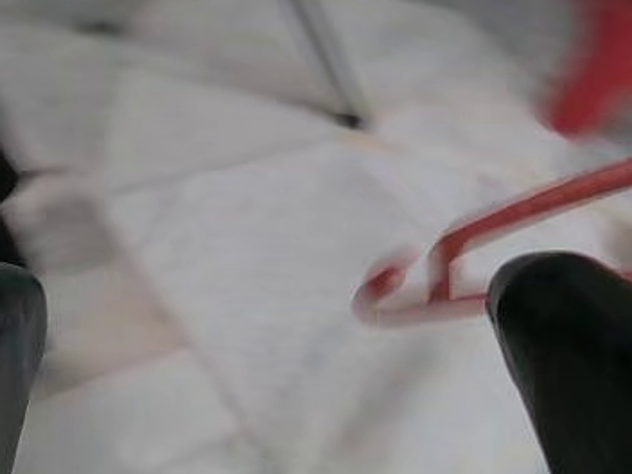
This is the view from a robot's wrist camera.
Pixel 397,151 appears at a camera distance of 0.953 m.
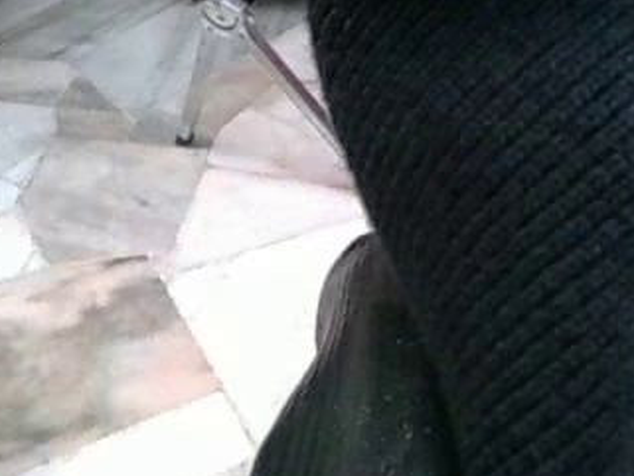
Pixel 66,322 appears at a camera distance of 1.234 m.
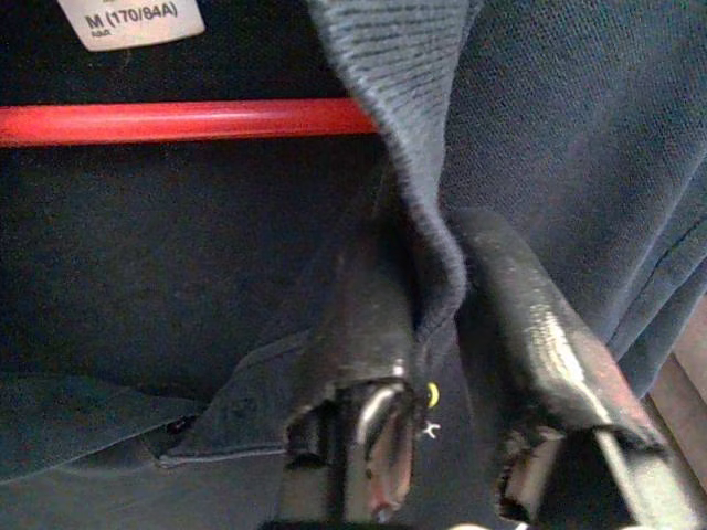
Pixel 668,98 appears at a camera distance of 0.098 m.
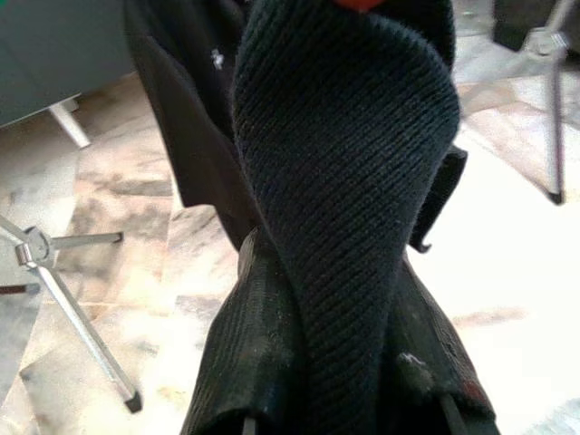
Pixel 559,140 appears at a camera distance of 0.820 m.
